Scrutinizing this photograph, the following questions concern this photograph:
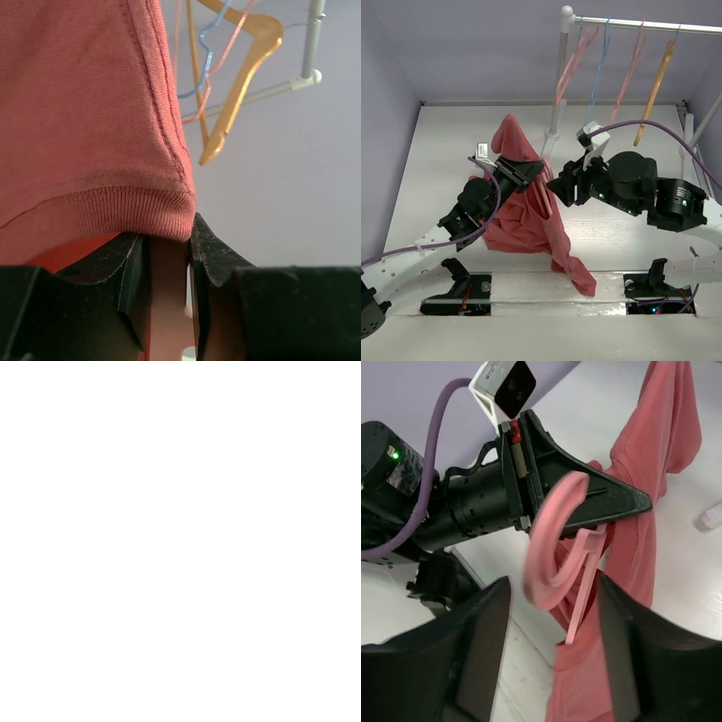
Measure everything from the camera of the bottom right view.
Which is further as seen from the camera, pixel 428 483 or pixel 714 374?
pixel 714 374

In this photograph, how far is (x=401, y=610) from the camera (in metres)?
0.65

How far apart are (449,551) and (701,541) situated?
1.647ft

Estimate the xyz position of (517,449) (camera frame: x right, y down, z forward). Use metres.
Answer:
(-0.018, -0.070, 0.228)

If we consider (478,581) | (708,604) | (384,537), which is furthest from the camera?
(478,581)

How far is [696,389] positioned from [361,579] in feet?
2.37

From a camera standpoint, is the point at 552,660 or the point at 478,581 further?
the point at 478,581

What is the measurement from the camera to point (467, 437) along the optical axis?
71.1 cm

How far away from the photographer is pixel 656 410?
8.97 inches

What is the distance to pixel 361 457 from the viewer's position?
204 mm

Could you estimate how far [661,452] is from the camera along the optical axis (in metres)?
0.24

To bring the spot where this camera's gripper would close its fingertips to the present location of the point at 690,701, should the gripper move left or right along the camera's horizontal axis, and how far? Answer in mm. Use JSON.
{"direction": "right", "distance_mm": 18}

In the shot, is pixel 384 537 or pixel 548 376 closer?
pixel 384 537

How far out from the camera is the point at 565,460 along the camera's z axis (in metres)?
0.23

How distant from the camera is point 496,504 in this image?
0.24 m

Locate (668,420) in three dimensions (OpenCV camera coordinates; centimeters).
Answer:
(10.8, -10.3, 24.4)

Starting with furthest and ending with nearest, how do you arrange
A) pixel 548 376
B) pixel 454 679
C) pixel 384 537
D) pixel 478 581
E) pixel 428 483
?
pixel 548 376 > pixel 478 581 > pixel 384 537 > pixel 428 483 > pixel 454 679

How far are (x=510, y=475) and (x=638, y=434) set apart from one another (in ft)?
0.34

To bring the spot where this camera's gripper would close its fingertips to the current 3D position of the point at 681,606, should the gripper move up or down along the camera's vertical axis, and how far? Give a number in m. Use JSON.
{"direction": "down", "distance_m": 0.086}

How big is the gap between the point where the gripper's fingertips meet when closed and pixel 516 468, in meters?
0.11

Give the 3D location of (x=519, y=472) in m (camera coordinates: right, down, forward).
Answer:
(-0.017, -0.052, 0.228)

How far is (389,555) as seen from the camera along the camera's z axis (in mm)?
292

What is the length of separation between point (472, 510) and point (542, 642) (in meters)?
0.34

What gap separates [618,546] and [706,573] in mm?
329

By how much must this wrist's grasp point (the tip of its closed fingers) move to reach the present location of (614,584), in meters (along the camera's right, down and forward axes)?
(0.025, -0.002, -0.022)

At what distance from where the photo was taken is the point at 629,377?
2.258ft

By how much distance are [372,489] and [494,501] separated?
0.08 metres
